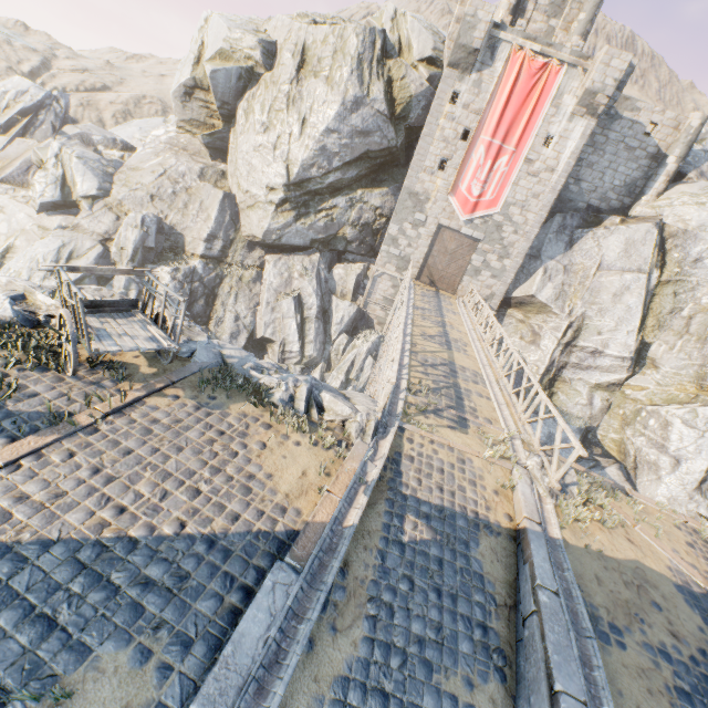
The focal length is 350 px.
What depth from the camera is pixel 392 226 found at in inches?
935

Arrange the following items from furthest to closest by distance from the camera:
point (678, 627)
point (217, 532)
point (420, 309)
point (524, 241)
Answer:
1. point (524, 241)
2. point (420, 309)
3. point (678, 627)
4. point (217, 532)

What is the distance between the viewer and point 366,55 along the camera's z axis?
2170 cm

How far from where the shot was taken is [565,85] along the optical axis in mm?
19531

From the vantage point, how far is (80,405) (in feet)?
19.5

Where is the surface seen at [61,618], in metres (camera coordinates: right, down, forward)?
(-2.93, 2.66, 3.55)

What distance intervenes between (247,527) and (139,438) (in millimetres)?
2358

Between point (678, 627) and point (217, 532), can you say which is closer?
point (217, 532)

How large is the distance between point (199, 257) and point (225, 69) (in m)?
12.7

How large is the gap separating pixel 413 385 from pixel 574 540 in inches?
202

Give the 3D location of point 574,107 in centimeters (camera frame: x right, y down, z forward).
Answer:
(1230, -1372, 1973)

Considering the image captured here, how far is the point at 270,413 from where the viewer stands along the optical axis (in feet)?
23.7

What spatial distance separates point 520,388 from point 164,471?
9.99 metres

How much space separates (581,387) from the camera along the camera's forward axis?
22062 millimetres

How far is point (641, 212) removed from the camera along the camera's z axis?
23.0 m

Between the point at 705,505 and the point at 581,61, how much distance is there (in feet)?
75.6

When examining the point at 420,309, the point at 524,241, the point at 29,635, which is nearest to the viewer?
the point at 29,635

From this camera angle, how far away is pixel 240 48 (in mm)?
24188

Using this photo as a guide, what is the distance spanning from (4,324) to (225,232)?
66.7 ft

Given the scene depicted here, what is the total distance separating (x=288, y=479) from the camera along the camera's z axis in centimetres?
601

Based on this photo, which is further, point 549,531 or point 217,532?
point 549,531

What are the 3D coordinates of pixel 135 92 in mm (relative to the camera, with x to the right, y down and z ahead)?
(-27812, -33304, 45062)

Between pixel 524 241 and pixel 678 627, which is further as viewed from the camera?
pixel 524 241
